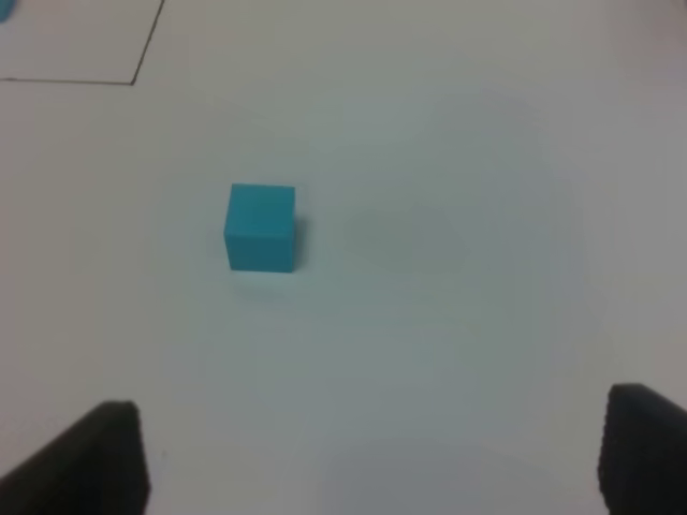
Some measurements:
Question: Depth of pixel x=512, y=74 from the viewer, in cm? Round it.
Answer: 55

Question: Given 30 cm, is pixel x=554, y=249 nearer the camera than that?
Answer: Nope

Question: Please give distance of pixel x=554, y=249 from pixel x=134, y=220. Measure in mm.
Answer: 282

